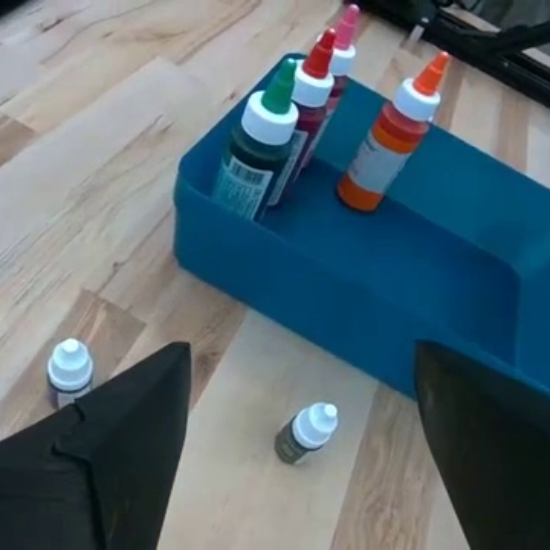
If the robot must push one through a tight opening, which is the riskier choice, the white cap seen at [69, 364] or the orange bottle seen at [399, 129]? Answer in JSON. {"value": "the orange bottle"}
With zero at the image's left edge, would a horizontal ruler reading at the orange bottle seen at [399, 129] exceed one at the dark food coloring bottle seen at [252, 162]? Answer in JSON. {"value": "yes"}
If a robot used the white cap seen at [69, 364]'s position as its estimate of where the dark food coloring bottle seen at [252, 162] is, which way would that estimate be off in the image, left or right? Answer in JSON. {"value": "left"}
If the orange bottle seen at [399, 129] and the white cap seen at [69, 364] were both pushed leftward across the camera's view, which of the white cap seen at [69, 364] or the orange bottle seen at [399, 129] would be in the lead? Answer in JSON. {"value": "the white cap"}
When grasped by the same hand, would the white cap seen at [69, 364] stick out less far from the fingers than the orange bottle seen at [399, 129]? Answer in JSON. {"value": "yes"}
